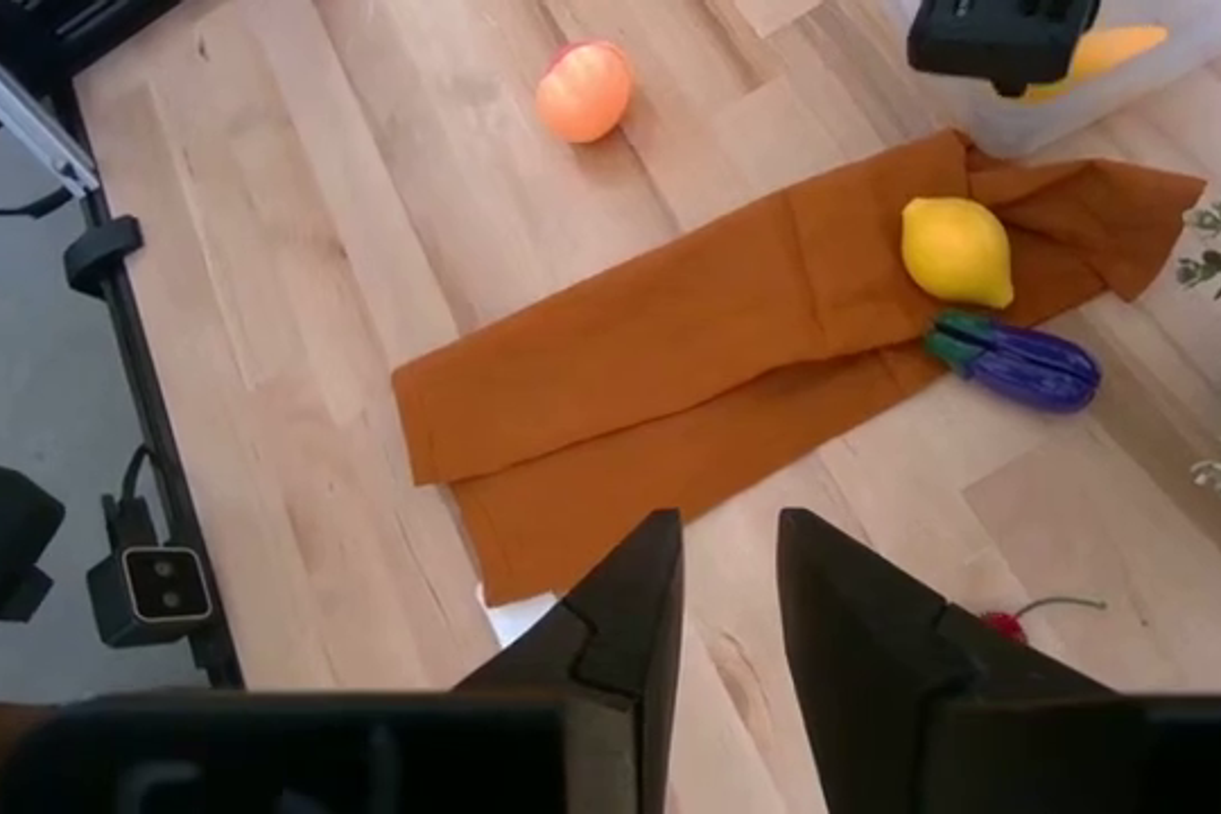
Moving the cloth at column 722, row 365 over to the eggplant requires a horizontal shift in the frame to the right.
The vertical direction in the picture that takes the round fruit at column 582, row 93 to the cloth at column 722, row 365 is down.
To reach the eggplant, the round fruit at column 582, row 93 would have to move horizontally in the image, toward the right.
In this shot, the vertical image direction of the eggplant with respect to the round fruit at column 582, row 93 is down.
